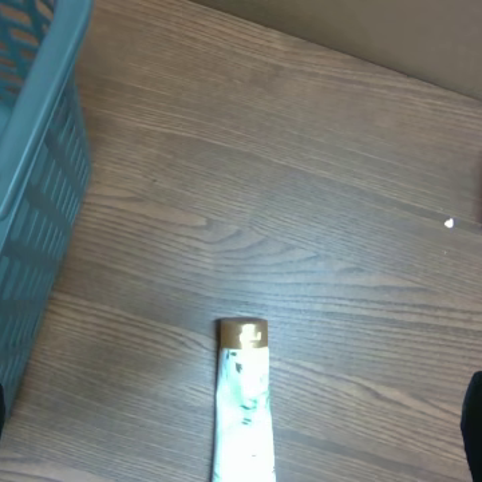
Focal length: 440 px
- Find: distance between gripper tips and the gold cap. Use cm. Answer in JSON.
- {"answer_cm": 33.9}
